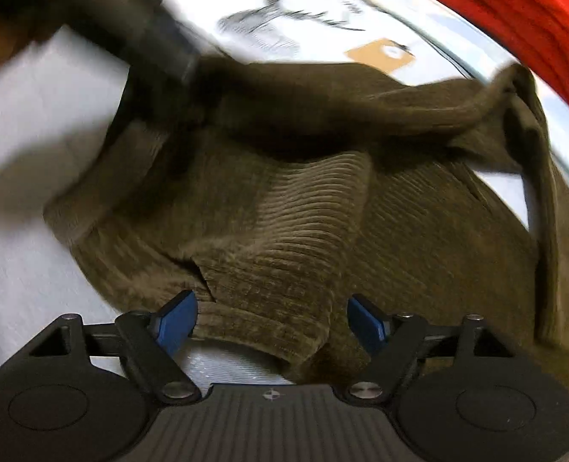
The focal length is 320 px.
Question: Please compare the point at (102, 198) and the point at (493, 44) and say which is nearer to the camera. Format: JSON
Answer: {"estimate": "point at (102, 198)"}

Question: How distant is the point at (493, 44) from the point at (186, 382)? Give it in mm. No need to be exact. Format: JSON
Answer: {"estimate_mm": 804}

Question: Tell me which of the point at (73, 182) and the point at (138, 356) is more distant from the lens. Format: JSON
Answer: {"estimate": "point at (73, 182)"}

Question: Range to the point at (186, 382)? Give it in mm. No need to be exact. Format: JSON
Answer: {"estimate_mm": 60}

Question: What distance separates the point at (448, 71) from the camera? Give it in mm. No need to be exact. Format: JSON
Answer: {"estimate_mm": 413}

